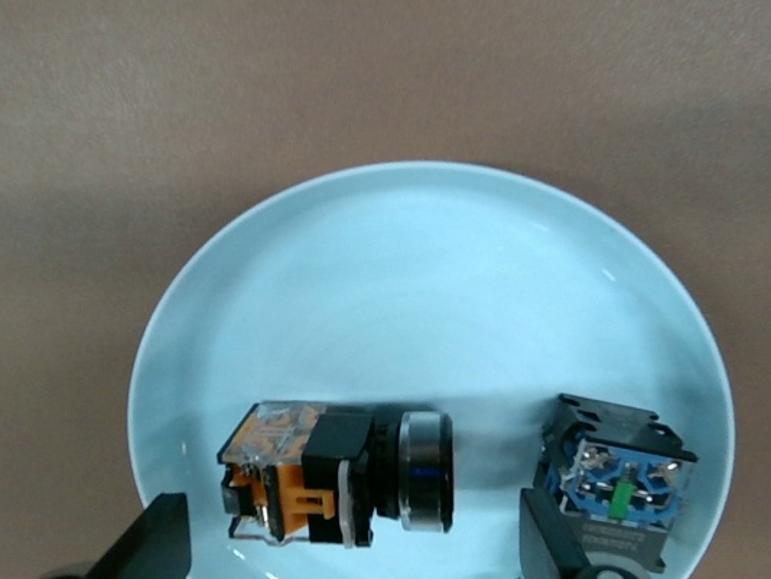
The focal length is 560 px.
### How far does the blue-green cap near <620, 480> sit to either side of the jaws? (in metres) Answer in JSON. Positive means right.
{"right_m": 0.074}

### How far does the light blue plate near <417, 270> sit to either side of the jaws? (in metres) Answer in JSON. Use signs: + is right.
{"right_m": 0.018}

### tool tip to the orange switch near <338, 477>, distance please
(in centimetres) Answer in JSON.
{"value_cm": 1.6}

